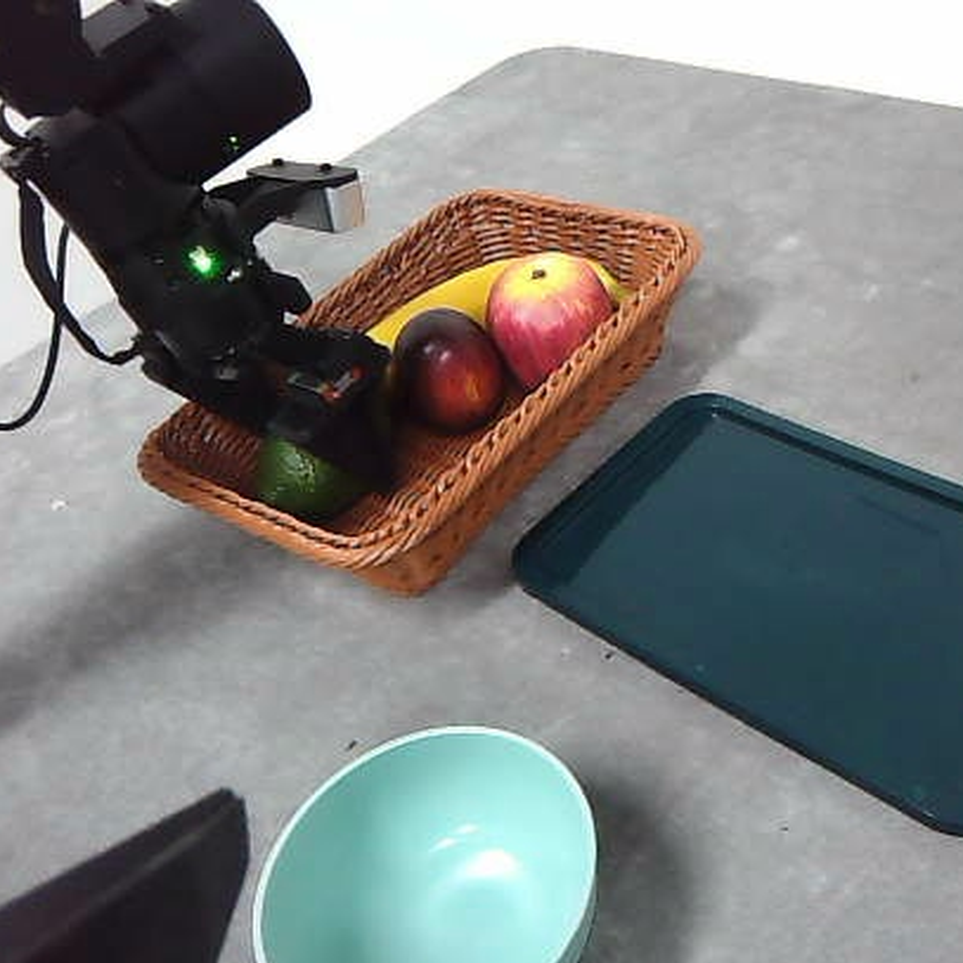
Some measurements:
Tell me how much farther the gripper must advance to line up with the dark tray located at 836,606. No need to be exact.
34 cm.
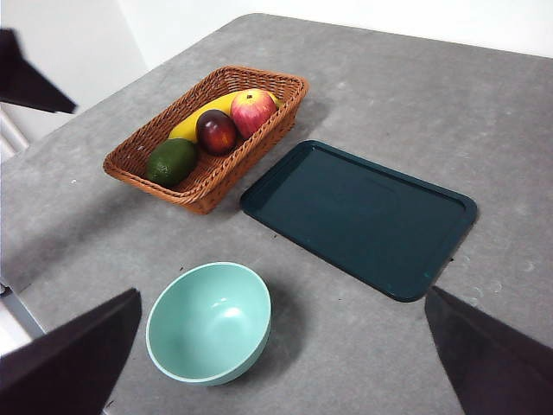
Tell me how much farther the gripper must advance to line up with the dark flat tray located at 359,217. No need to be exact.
34 cm.
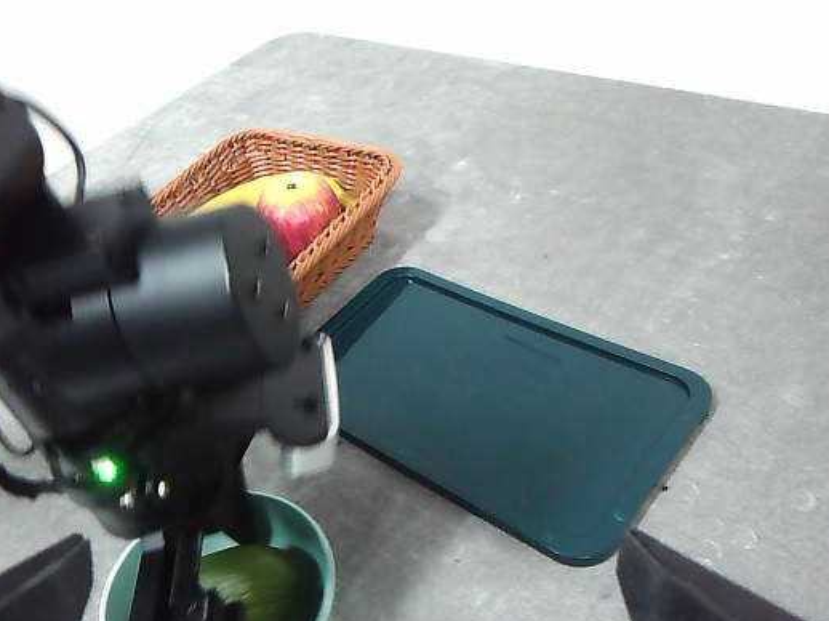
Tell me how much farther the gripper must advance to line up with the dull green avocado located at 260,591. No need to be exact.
19 cm.
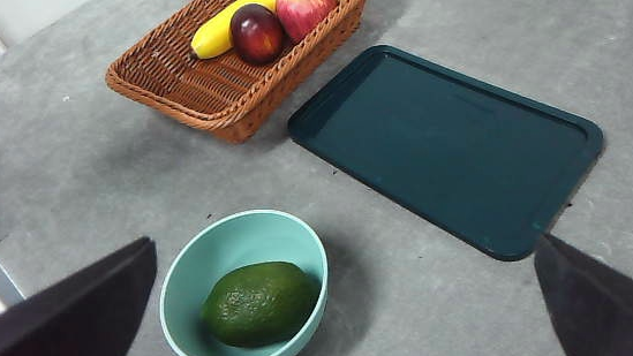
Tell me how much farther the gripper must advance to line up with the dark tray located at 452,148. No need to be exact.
33 cm.
